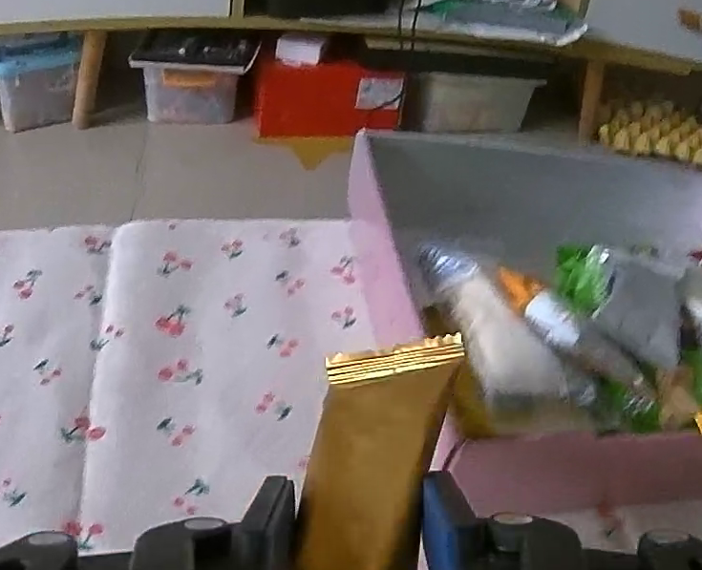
At which pixel can you see the long gold foil snack packet, and how far away, in inches? Answer: [374, 472], 5.5 inches
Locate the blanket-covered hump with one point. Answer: Not in frame
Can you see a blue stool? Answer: No
How far does the camera sit from the pink rectangular cardboard box located at [573, 476], in inches? Answer: Roughly 9.0 inches
